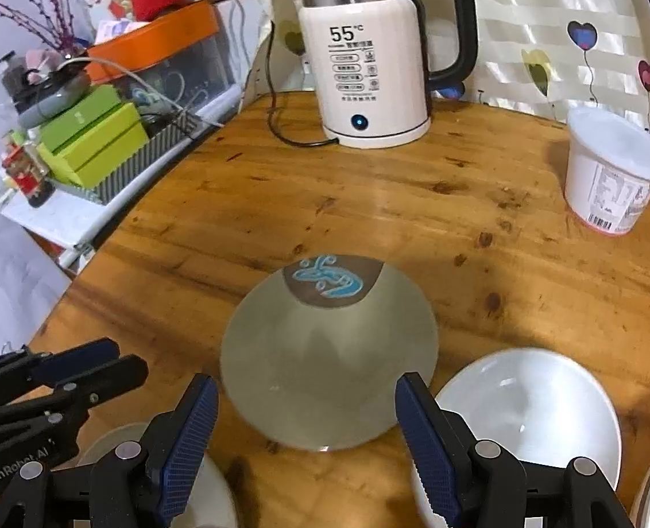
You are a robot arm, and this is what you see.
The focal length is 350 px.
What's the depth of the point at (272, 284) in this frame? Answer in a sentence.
The point at (272, 284) has a depth from the camera of 27.7 centimetres.

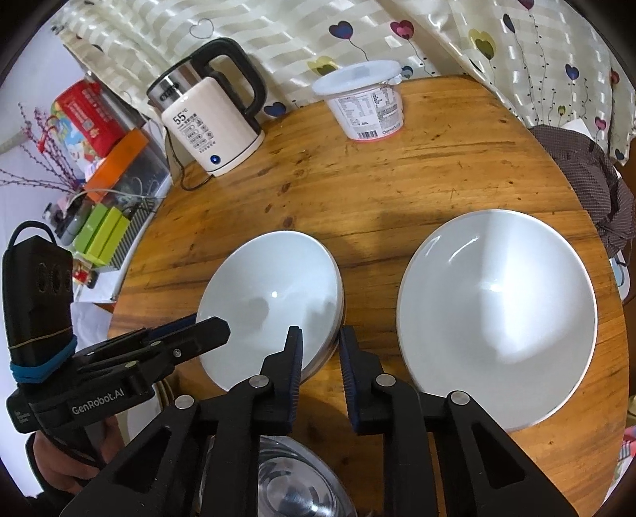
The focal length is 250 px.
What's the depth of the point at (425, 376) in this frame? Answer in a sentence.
The point at (425, 376) has a depth from the camera of 9.2 centimetres.

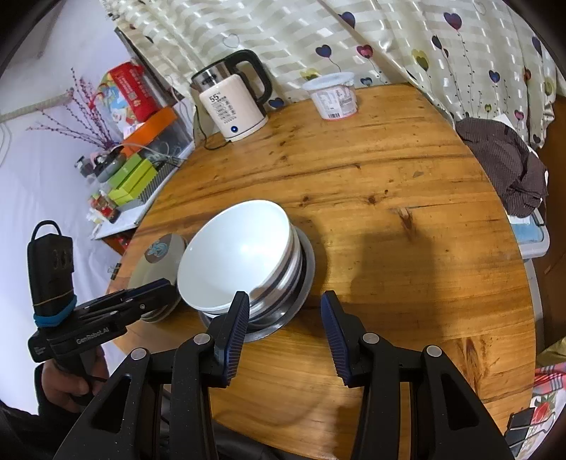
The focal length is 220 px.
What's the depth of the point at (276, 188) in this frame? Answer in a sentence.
The point at (276, 188) has a depth from the camera of 33.8 centimetres.

